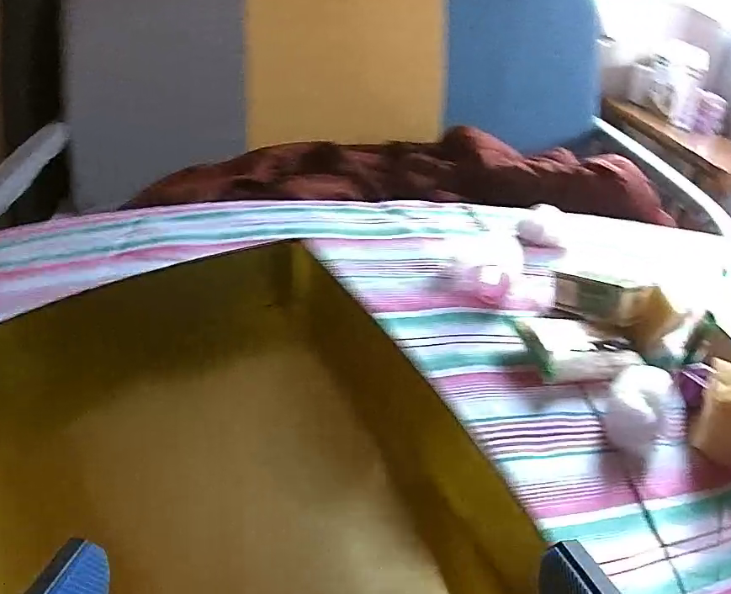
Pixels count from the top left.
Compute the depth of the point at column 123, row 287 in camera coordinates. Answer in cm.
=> 30.2 centimetres.
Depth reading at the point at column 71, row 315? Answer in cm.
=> 29.0 centimetres.
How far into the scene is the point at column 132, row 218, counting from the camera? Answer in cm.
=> 48.4 centimetres.
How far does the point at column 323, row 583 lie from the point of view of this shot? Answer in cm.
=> 20.5 centimetres.
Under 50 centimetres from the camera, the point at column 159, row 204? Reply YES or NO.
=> NO.
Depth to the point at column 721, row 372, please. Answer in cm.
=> 26.6 centimetres.
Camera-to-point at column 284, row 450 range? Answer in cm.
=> 26.6 centimetres.
